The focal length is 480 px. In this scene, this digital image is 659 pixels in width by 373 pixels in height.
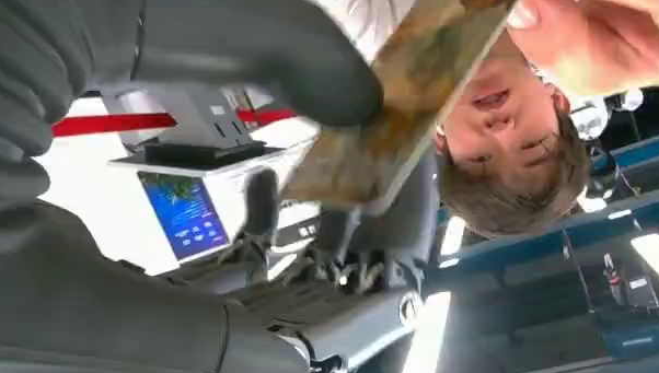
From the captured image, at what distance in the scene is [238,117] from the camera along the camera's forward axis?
1.48 m

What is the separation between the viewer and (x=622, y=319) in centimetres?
195.0

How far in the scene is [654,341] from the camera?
1.86 metres

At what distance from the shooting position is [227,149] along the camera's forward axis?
54.33 inches
